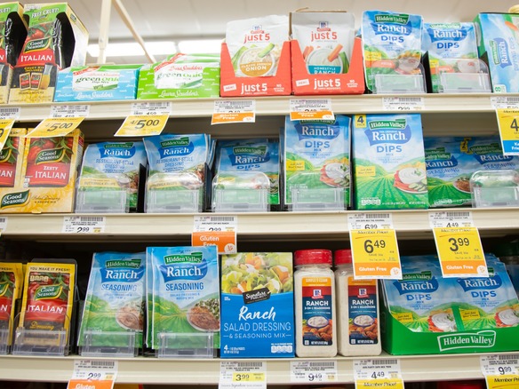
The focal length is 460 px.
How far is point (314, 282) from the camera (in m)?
0.64
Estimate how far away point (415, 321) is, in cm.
65.7
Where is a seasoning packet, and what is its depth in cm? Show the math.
Location: (183, 295)
Endpoints: (181, 247), (184, 347)
Size in pixels = √((184 − 181)² + (347 − 247)²) = 100 px
Real size ≈ 14.4 cm
Depth = focal length × real size / size in pixels = 460 × 14.4 / 100 = 66.2 cm
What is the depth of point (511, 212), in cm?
66.0
